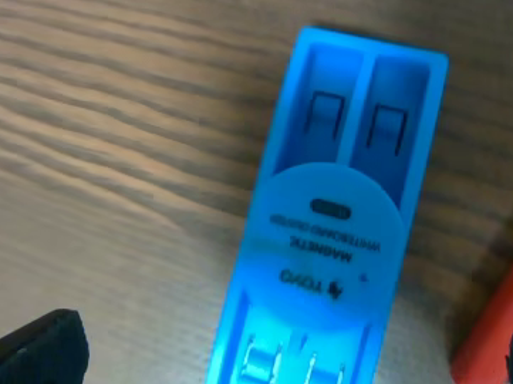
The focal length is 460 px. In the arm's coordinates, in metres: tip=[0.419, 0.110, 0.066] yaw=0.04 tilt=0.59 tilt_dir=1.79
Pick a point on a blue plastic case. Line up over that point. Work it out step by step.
Blue plastic case: at (323, 249)
Where the gripper would land: (309, 303)
Error right in the image ~ 0.004 m
Error up in the image ~ 0.017 m
Image right, in the arm's axes = (cos(yaw), sin(yaw)) = (cos(0.04), sin(0.04)) = (0.999, 0.040)
Image up, in the arm's axes = (-sin(yaw), cos(yaw)) = (-0.040, 0.999)
Move = error right * image right + error up * image up = 0.004 * (0.999, 0.040) + 0.017 * (-0.040, 0.999) = (0.003, 0.017) m
Target = tip + move = (0.419, 0.110) + (0.003, 0.017) = (0.422, 0.127) m
Length of the move = sqrt(0.003**2 + 0.017**2) = 0.017 m
Lined up before moving (within 0.02 m)? 0.017 < 0.02, so yes
